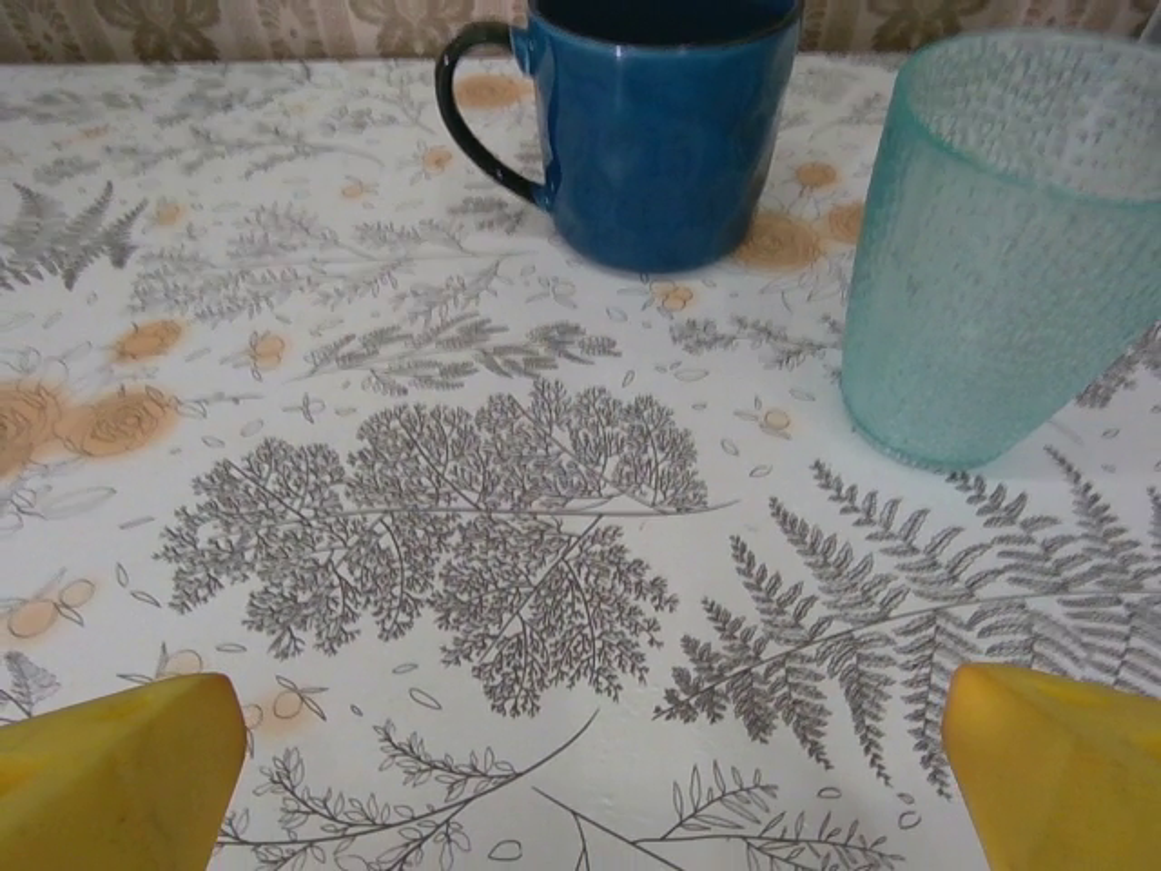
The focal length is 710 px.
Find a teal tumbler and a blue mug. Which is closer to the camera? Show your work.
Teal tumbler: at (1007, 254), depth: about 14.9 cm
Blue mug: at (664, 127), depth: about 21.8 cm
Compare the depths: 14.9 < 21.8
Closer: teal tumbler
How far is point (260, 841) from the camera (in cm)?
15.2
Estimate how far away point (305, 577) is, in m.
0.19
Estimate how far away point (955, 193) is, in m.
0.15
